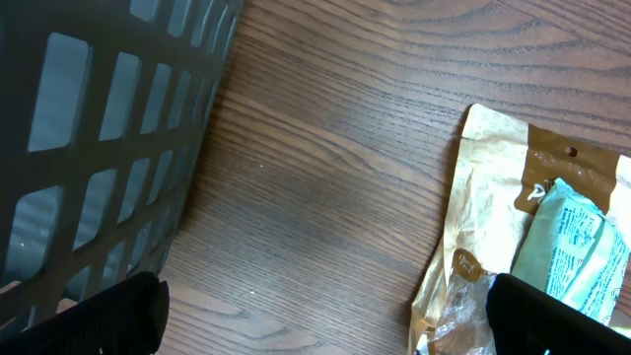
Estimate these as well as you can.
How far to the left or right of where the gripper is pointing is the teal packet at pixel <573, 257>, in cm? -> Right: 15.7 cm.
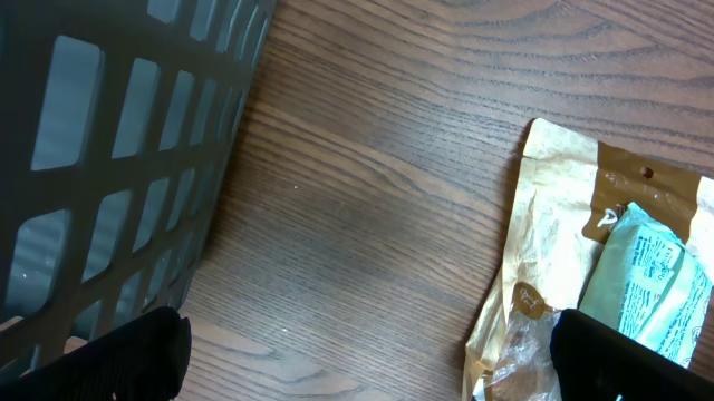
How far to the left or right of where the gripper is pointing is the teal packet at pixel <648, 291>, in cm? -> Right: 15.6 cm.
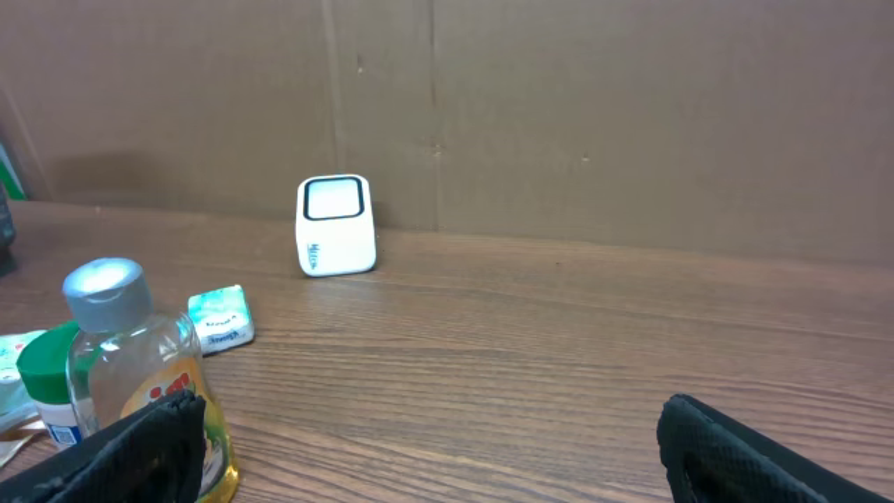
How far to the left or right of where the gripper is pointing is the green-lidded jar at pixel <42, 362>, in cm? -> Left: 24.3 cm.
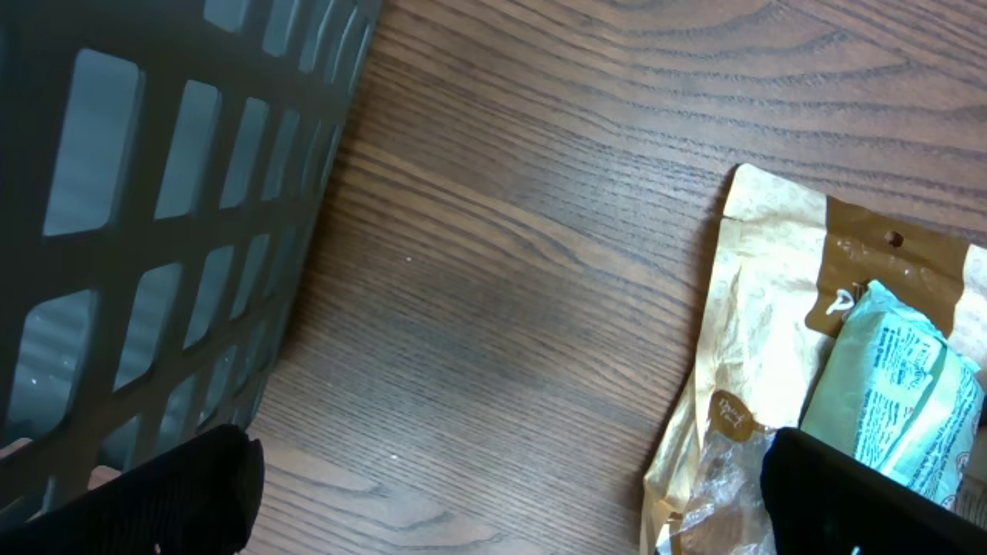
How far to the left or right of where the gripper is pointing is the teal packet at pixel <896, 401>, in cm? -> Right: 15.6 cm.
